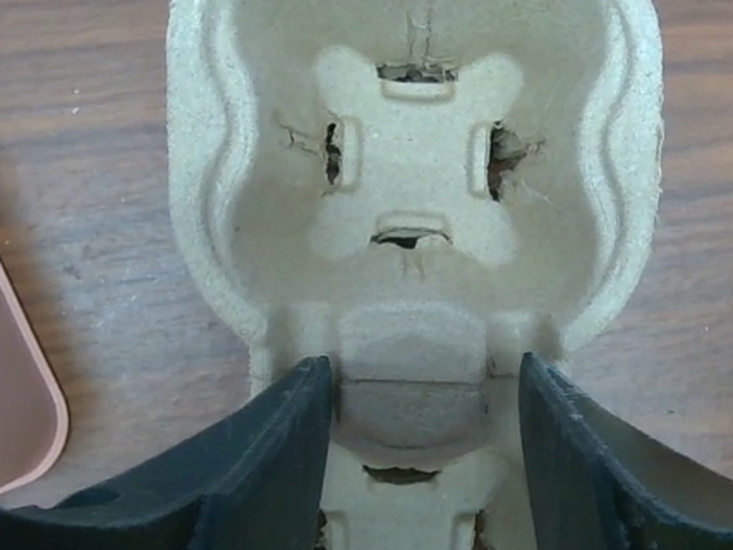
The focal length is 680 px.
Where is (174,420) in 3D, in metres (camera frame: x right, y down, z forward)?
(-0.060, 0.046, 0.219)

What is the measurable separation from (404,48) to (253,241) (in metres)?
0.064

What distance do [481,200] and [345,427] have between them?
0.235 ft

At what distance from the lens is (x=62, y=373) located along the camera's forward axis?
219mm

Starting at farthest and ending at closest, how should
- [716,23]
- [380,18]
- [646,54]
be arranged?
1. [716,23]
2. [380,18]
3. [646,54]

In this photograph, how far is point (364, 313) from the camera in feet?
0.481

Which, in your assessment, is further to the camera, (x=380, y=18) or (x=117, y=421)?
(x=117, y=421)

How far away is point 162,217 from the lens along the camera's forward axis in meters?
0.219

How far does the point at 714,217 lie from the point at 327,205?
131mm

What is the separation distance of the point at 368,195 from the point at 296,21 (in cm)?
4.8

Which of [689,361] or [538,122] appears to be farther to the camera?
[689,361]

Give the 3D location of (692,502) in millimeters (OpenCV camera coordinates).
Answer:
(35, 24, 68)

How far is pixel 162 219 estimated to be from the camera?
219 mm

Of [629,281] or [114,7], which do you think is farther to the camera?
[114,7]

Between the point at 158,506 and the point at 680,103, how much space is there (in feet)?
0.681

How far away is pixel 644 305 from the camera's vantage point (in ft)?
0.709

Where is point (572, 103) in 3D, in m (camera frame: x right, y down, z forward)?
(0.047, -0.039, 0.152)

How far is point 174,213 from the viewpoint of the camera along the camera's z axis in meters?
0.148

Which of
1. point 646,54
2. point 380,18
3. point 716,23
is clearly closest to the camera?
point 646,54

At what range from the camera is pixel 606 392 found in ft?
0.710

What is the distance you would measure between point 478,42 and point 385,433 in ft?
0.327

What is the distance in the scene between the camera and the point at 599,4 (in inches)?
5.61

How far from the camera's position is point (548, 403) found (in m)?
0.112
